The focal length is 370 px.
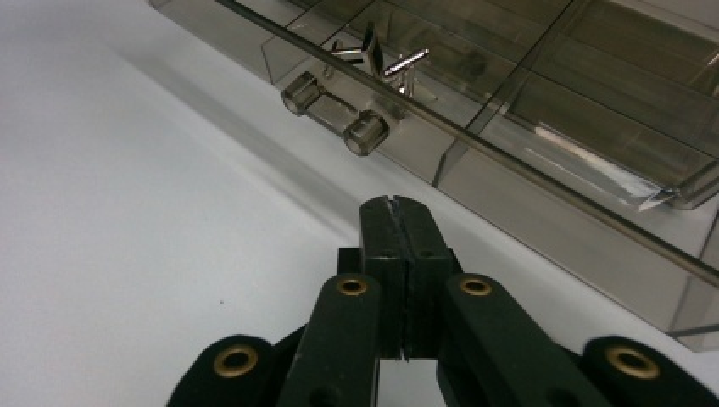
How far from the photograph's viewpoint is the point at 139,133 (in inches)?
6.30

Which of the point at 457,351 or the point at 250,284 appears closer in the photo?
the point at 457,351

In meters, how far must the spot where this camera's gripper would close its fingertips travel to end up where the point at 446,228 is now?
0.039

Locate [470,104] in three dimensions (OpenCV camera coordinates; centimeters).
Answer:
(5.4, -4.7, 17.7)

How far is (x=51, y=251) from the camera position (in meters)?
0.130

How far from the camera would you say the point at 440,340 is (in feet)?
0.250

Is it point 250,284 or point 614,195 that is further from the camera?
point 614,195

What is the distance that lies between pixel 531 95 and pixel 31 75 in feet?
0.764

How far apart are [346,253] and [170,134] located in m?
0.117

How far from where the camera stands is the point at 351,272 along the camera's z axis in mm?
81

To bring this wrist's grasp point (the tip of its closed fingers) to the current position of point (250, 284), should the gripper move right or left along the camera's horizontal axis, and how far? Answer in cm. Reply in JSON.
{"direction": "left", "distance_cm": 4.7}

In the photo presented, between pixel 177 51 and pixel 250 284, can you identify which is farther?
pixel 177 51

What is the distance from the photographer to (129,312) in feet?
0.395

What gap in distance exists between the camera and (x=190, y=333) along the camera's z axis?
0.118 metres

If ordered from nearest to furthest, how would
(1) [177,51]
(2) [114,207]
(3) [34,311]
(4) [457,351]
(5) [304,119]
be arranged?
(4) [457,351]
(3) [34,311]
(2) [114,207]
(5) [304,119]
(1) [177,51]

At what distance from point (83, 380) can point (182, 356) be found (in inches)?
1.11

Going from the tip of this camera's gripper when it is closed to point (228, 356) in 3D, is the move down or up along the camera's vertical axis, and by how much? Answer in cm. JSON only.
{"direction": "down", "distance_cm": 1.7}

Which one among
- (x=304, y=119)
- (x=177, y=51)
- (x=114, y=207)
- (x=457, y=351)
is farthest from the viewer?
(x=177, y=51)

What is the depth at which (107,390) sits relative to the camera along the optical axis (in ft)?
0.356

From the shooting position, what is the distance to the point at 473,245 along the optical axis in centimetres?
13.9

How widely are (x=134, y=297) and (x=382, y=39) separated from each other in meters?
0.159

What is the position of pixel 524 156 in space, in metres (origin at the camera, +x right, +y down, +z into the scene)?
(0.073, -0.020, 0.162)

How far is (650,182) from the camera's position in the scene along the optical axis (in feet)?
0.493

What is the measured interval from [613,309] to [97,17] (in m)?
0.280

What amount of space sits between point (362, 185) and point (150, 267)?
0.083 m

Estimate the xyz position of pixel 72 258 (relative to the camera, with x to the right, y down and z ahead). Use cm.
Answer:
(-10.1, 2.0, 12.9)

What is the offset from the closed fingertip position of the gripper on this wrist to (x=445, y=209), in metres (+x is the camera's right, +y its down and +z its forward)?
(0.025, -0.004, 0.034)
